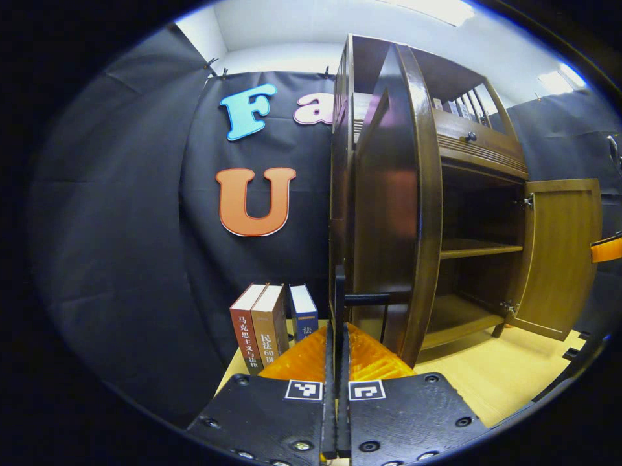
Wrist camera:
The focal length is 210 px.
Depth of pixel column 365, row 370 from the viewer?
It's about 2.9 inches away.
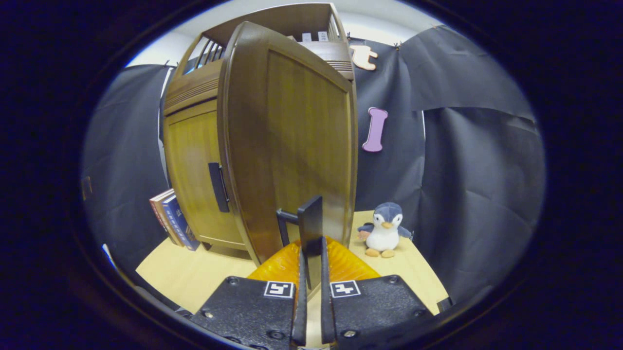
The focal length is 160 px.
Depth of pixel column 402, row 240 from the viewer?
It's about 20.8 inches away.
